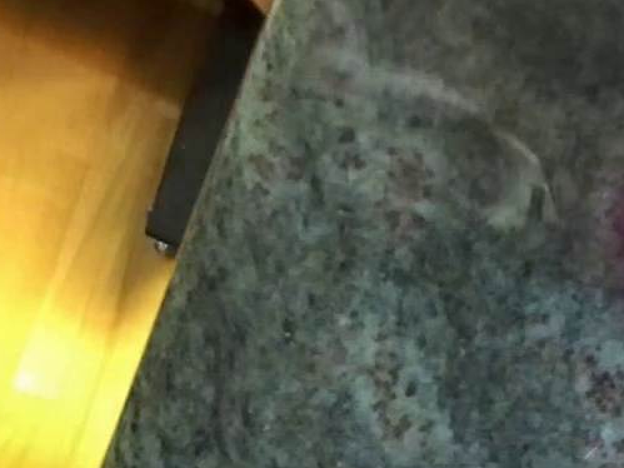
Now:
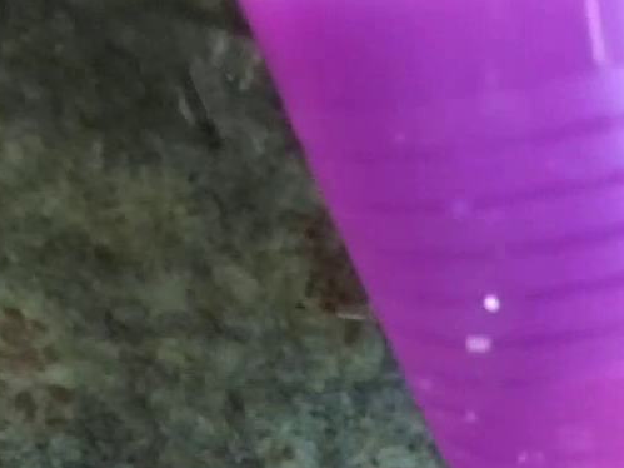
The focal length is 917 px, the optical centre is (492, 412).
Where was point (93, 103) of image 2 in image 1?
[535, 49]
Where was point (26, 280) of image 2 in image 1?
[440, 139]
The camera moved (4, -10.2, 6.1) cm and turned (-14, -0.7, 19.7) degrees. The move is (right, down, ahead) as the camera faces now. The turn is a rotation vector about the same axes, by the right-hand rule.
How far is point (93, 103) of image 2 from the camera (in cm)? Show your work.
Match in image 1: (535, 49)
Lens distortion: small
Corrected for the turn = (535, 49) rotated by (14, 0.7, -19.7) degrees = (368, -234)
Parallax in y = -234 - 103 = -337 px
Pixels from centre = -234 - 412 = -646 px
Depth = (focal length × move down - pixels from centre × move ahead) / parallax = (917 × (-10.2) - (-646) × 6.1) / (-337) = (-9353.4 - (-3940.6)) / (-337) = -5412.8 / (-337) = 16.1 cm
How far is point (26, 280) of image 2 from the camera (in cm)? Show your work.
Match in image 1: (440, 139)
Lens distortion: small
Corrected for the turn = (440, 139) rotated by (14, 0.7, -19.7) degrees = (307, -87)
Parallax in y = -87 - 280 = -367 px
Pixels from centre = -87 - 412 = -499 px
Depth = (focal length × move down - pixels from centre × move ahead) / parallax = (917 × (-10.2) - (-499) × 6.1) / (-367) = (-9353.4 - (-3043.9)) / (-367) = -6309.5 / (-367) = 17.2 cm
